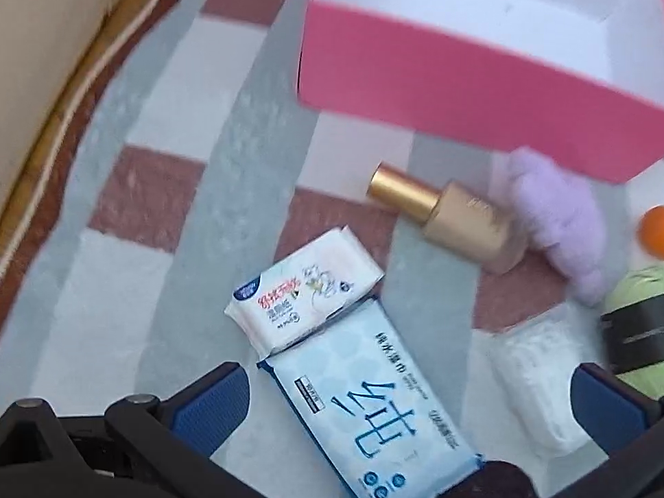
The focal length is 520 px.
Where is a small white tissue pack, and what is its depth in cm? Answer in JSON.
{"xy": [304, 292], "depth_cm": 28.8}
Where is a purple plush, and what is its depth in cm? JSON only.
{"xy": [559, 223], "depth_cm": 31.5}
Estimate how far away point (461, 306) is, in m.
0.333
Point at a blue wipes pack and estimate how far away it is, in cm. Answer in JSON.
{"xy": [373, 414], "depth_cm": 27.8}
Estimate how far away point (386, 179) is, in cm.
32.3
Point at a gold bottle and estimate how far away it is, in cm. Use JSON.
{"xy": [457, 216], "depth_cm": 32.2}
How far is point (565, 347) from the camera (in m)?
0.315
